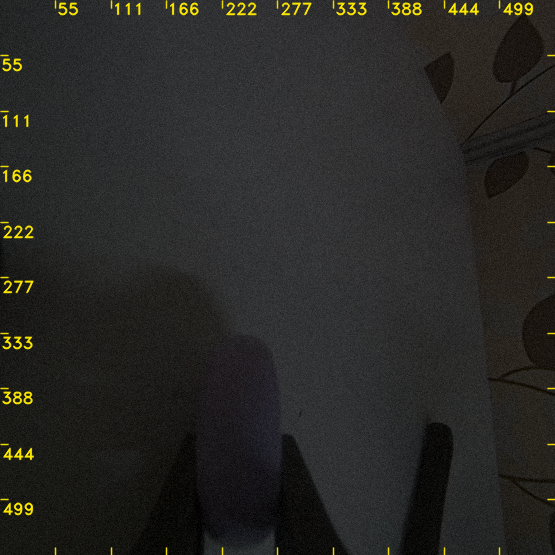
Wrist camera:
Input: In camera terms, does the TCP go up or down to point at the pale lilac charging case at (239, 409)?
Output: up
